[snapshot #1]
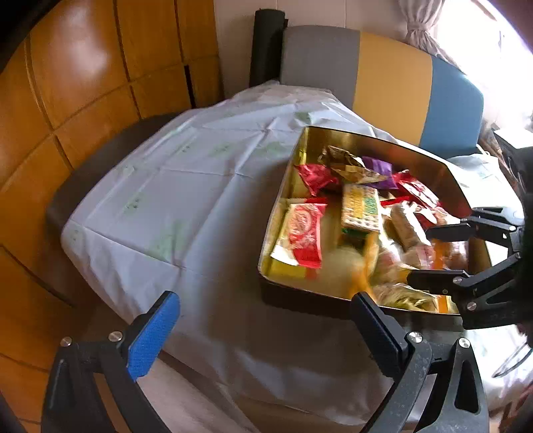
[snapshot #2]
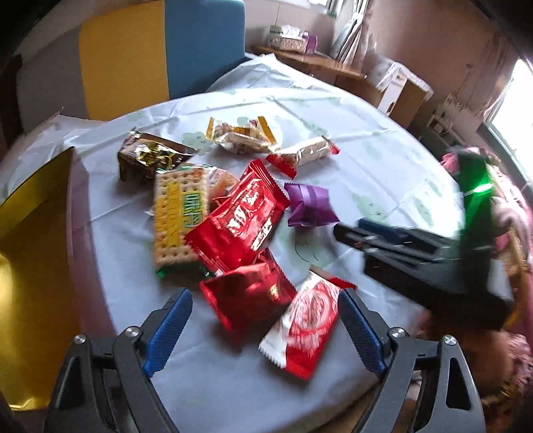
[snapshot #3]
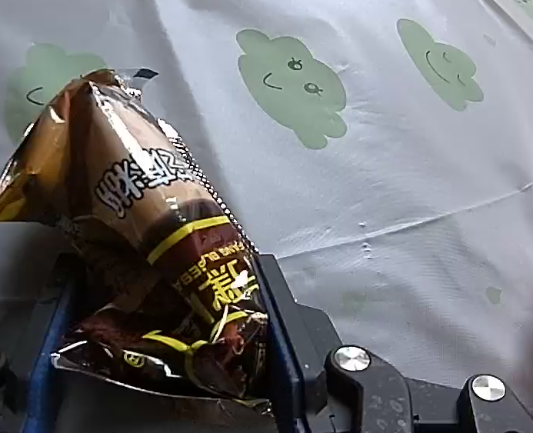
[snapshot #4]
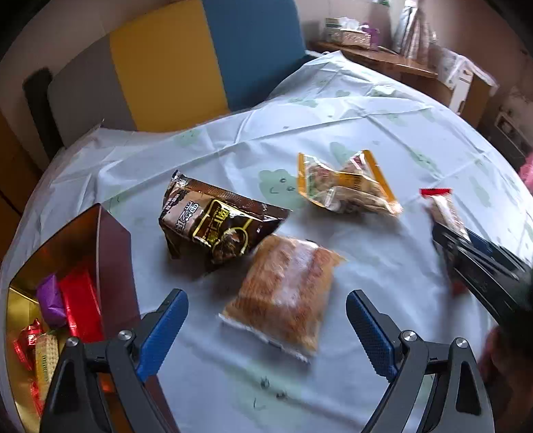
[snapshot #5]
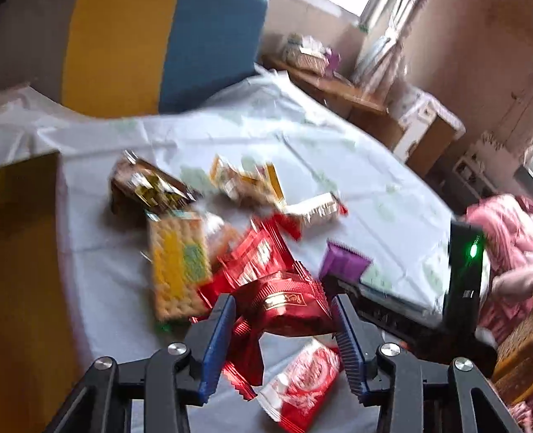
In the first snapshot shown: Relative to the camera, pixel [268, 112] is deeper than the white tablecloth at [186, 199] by eighteen centimetres.
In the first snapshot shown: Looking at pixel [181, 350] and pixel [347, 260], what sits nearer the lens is pixel [181, 350].
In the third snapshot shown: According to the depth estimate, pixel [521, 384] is fourteen centimetres from the camera.
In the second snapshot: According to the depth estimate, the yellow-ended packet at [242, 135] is twenty-seven centimetres from the camera.
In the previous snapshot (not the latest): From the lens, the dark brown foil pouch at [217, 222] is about sixteen centimetres away.
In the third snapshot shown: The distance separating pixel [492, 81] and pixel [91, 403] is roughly twenty-five centimetres.
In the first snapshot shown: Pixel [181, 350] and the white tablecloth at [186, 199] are twenty-one centimetres apart.
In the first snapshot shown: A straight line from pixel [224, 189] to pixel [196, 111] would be forty-four centimetres long.
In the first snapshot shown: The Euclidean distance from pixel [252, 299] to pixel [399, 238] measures eighteen centimetres.
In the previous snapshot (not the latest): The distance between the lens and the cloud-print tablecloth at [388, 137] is twenty-seven centimetres.
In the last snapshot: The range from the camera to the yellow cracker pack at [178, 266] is twenty-one centimetres.
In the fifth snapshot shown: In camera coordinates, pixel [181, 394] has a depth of six centimetres.
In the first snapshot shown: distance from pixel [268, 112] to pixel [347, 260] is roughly forty-three centimetres
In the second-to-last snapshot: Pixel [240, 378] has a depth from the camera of twelve centimetres.
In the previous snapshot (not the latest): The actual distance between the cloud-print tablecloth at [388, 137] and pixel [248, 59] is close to sixty-seven centimetres.
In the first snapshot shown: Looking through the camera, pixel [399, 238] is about twenty-one centimetres away.
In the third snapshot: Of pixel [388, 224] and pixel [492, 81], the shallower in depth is pixel [388, 224].
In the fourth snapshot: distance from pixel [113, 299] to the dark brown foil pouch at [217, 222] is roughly ten centimetres
